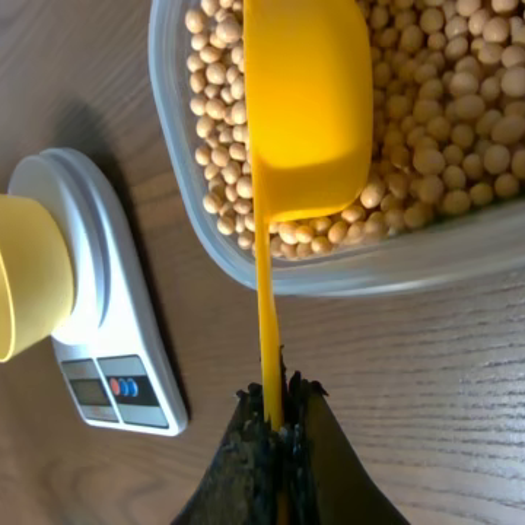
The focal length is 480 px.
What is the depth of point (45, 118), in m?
0.388
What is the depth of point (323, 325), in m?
0.229
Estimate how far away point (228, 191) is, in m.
0.154
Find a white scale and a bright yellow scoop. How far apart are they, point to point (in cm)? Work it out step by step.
White scale: pixel (113, 359), depth ≈ 34.0 cm
Bright yellow scoop: pixel (333, 146), depth ≈ 11.6 cm
Gap in the image plane ≈ 16.2 cm
Depth gap = 34.0 - 11.6 = 22.4 cm
Total distance = √(gap in the image plane² + depth gap²) = √(16.2² + 22.4²) = 27.6 cm
